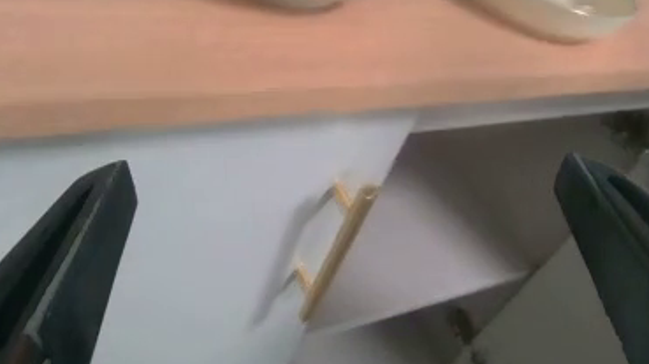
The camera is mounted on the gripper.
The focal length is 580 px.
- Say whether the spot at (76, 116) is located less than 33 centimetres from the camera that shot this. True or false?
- true
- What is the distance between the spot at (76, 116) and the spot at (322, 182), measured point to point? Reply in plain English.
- Somewhere around 17.2 centimetres.
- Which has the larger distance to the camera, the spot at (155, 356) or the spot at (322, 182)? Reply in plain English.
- The spot at (155, 356) is farther.
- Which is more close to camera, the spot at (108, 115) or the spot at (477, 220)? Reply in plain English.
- The spot at (108, 115), by the look of it.
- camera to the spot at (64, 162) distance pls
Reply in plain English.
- Somewhere near 22.5 centimetres.
